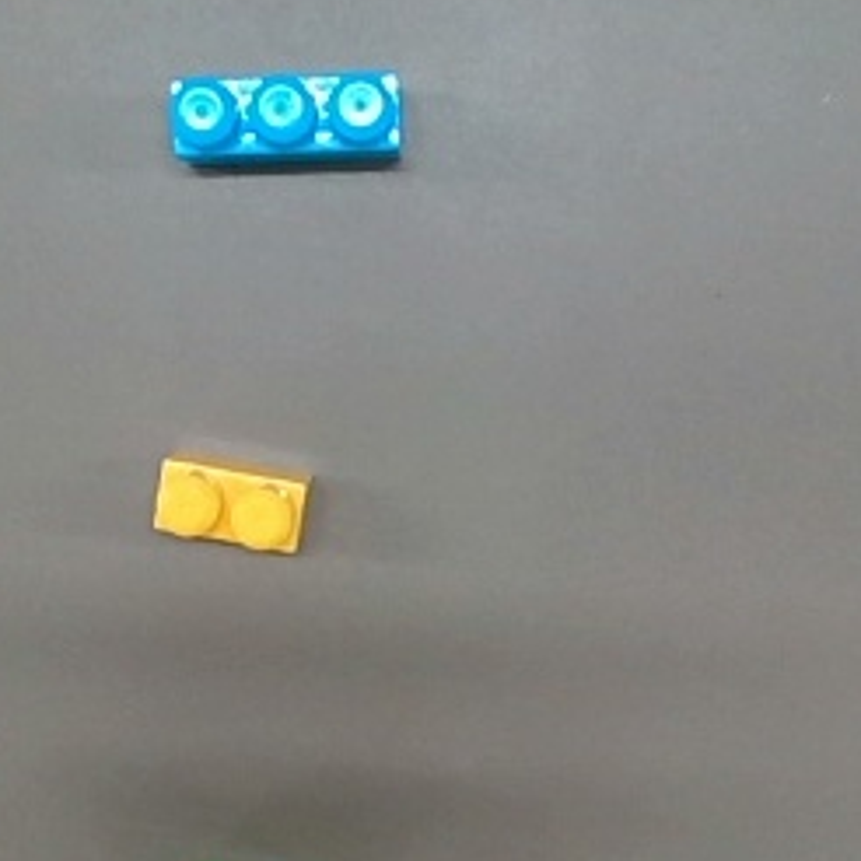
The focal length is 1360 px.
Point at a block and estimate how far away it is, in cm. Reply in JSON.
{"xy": [271, 117], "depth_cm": 54.8}
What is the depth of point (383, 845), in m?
0.650
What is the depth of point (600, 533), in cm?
62.4
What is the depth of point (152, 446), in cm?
61.7
